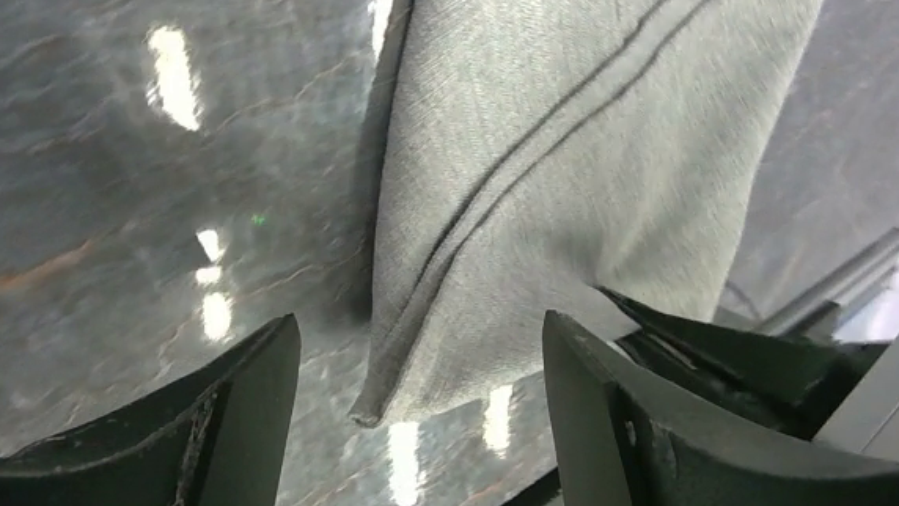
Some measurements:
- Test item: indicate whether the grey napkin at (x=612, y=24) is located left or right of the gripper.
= right
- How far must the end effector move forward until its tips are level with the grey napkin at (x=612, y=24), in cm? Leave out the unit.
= 13.3
